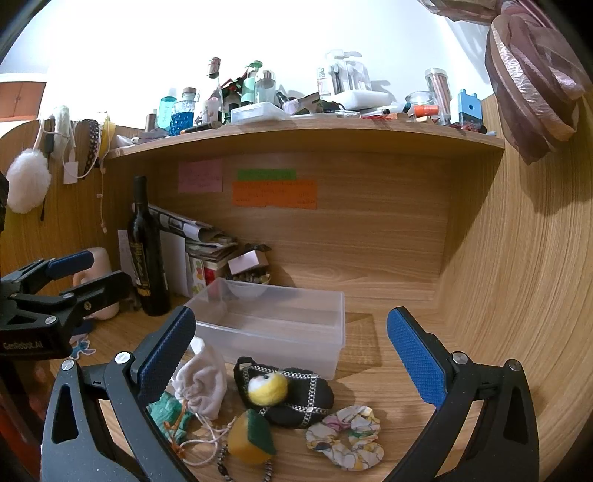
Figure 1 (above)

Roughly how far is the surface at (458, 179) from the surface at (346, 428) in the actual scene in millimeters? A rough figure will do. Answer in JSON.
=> {"value_mm": 483}
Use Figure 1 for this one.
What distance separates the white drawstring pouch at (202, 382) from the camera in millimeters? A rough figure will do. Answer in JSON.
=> {"value_mm": 212}
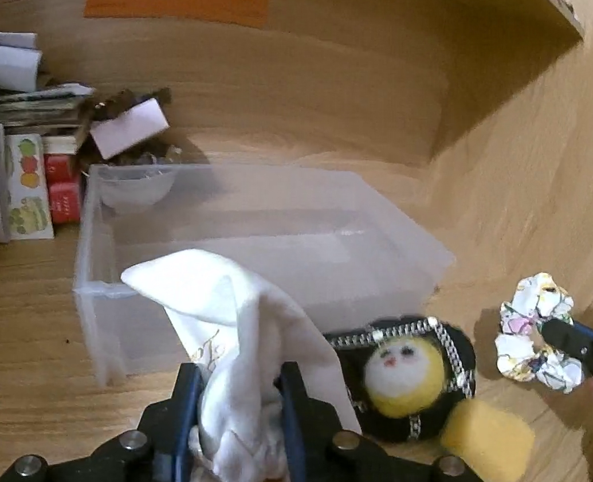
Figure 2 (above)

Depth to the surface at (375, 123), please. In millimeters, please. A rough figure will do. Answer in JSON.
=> {"value_mm": 490}
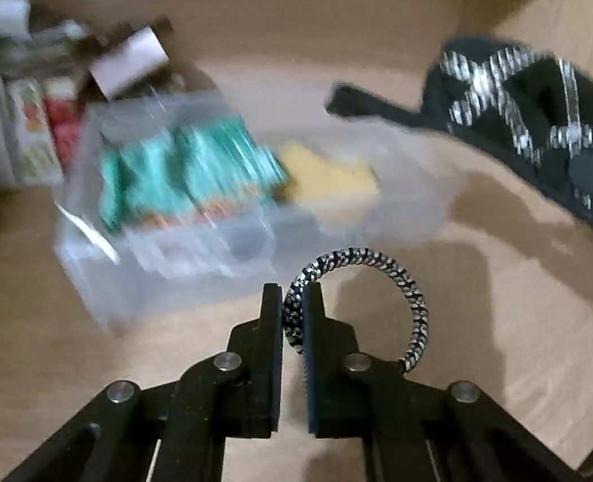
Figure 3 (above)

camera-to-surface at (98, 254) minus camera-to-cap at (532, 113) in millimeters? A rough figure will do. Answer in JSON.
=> {"value_mm": 35}
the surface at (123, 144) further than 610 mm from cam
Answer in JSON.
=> {"value": false}
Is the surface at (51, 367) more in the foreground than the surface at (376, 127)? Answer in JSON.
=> {"value": true}
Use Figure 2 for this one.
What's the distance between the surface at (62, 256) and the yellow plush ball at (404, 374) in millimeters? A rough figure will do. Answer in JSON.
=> {"value_mm": 280}
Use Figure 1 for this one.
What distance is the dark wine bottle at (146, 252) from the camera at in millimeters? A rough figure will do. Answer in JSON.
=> {"value_mm": 382}
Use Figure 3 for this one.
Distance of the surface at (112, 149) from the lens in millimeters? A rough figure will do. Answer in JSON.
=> {"value_mm": 258}
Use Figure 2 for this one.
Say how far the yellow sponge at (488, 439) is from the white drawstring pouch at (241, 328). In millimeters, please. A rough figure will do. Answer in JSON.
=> {"value_mm": 155}
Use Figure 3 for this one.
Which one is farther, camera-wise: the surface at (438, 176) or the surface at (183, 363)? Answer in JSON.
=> {"value": "surface at (438, 176)"}
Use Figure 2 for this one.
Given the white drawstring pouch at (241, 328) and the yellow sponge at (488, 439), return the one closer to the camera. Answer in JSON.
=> {"value": "white drawstring pouch"}
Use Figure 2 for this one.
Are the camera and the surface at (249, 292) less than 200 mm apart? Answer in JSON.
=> {"value": true}
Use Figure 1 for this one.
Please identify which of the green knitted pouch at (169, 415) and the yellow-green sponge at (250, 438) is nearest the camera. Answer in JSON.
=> {"value": "yellow-green sponge"}
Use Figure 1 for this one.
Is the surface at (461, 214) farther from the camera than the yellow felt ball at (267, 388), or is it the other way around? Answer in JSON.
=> {"value": "surface at (461, 214)"}
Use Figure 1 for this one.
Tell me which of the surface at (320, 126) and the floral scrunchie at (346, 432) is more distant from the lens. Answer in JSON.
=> {"value": "surface at (320, 126)"}
